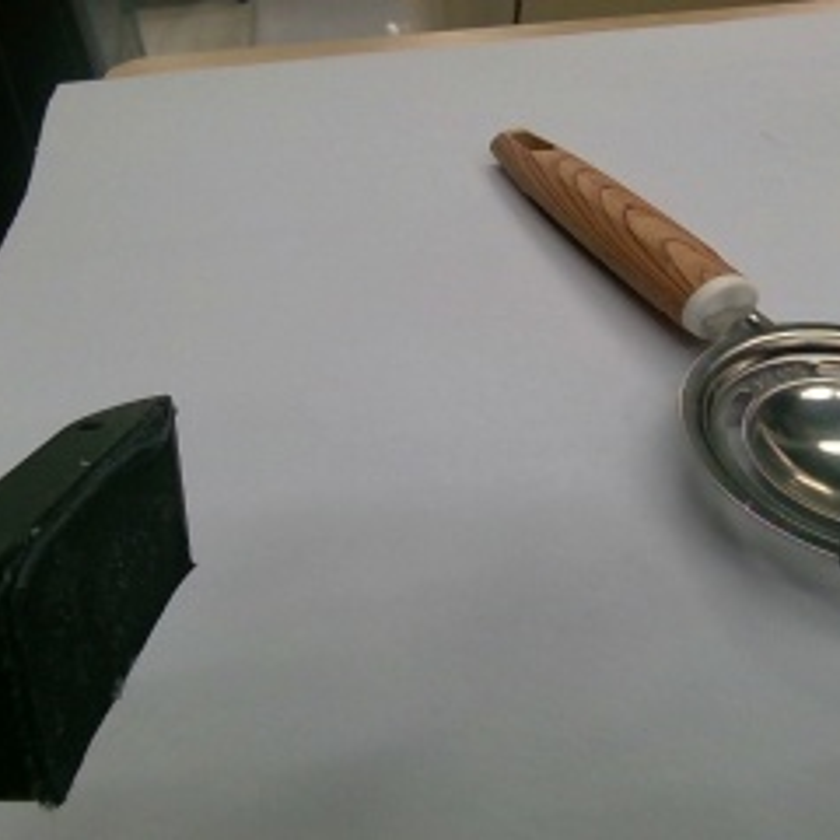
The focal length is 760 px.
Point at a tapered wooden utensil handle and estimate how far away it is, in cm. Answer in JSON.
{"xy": [656, 253], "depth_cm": 19.6}
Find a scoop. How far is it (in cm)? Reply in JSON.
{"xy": [785, 383], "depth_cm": 16.5}
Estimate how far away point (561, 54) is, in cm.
36.0
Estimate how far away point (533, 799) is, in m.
0.12
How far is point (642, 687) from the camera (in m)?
0.13
